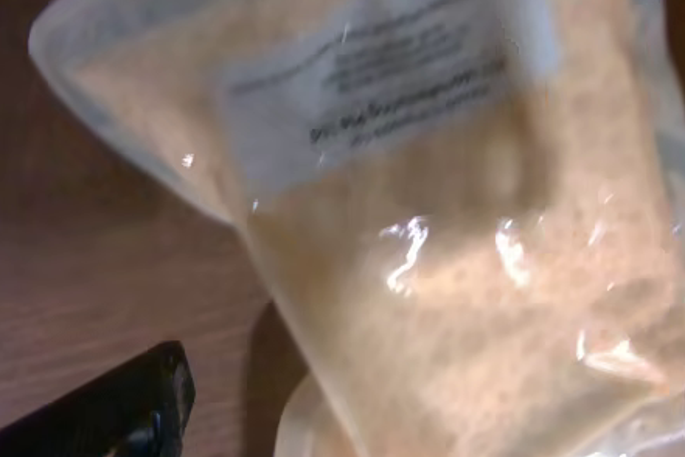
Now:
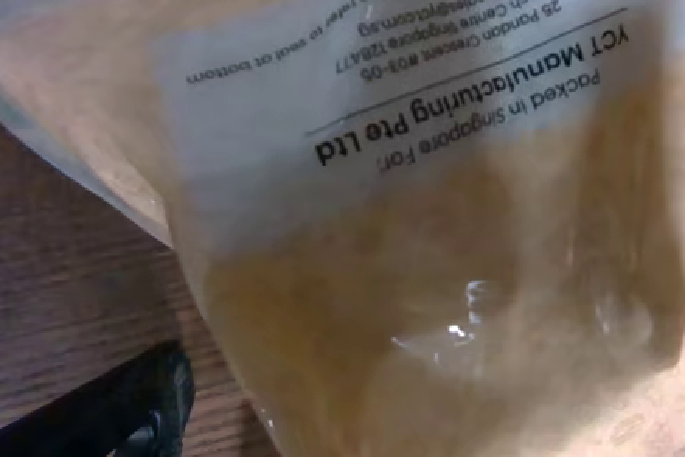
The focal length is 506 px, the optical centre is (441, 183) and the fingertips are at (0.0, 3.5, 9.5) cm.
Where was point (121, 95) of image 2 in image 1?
[186, 102]
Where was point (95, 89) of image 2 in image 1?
[168, 98]
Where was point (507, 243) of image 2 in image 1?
[431, 198]
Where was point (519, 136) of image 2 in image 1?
[439, 126]
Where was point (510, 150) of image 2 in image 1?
[433, 135]
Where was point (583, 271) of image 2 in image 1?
[487, 220]
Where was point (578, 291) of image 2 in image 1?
[485, 235]
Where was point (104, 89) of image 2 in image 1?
[174, 98]
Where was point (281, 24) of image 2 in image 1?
[287, 56]
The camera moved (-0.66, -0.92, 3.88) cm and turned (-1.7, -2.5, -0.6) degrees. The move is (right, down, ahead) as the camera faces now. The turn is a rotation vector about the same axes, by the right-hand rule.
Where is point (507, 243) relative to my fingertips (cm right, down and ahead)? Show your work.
In image 1: (431, 198)
Lens distortion: small
Corrected for the turn = (431, 198) rotated by (1.7, 2.5, 0.6) degrees = (453, 183)
Disparity in y = 183 - 243 = -60 px
Pixels from centre = 183 - 183 = 0 px
Depth = (focal length × move down - pixels from centre × move ahead) / disparity = (506 × (-0.92) - 0 × 3.88) / (-60) = (-465.52 - 0) / (-60) = -465.52 / (-60) = 7.8 cm
Right of the camera = (x - centre x) × depth / focal length = (507 - 441) × 7.8 / 506 = 1.0 cm
Down from the camera = (y - centre y) × depth / focal length = (243 - 183) × 7.8 / 506 = 0.9 cm
From the fingertips = (right, down, depth) - fingertips = (1.0, 0.9, 7.8) - (0.0, 3.5, 9.5) = (1.0, -2.6, -1.7) cm
Between the fingers? no
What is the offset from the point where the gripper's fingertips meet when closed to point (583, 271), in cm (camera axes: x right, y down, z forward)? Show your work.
In image 1: (487, 220)
Lens distortion: small
Corrected for the turn = (487, 220) rotated by (1.7, 2.5, 0.6) degrees = (509, 206)
Disparity in x = 509 - 583 = -74 px
Pixels from centre = 509 - 441 = 68 px
Depth = (focal length × move right - pixels from centre × move ahead) / disparity = (506 × (-0.66) - 68 × 3.88) / (-74) = (-333.96 - 263.84) / (-74) = -597.8 / (-74) = 8.1 cm
Right of the camera = (x - centre x) × depth / focal length = (583 - 441) × 8.1 / 506 = 2.3 cm
Down from the camera = (y - centre y) × depth / focal length = (271 - 183) × 8.1 / 506 = 1.4 cm
From the fingertips = (right, down, depth) - fingertips = (2.3, 1.4, 8.1) - (0.0, 3.5, 9.5) = (2.3, -2.1, -1.4) cm
Between the fingers? no
